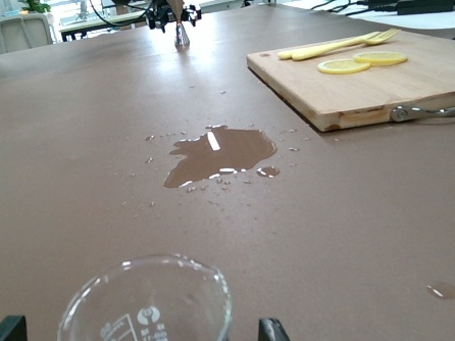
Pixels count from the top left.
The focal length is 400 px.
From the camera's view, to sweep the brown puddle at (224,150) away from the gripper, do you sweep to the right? yes
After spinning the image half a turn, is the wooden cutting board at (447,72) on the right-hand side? no
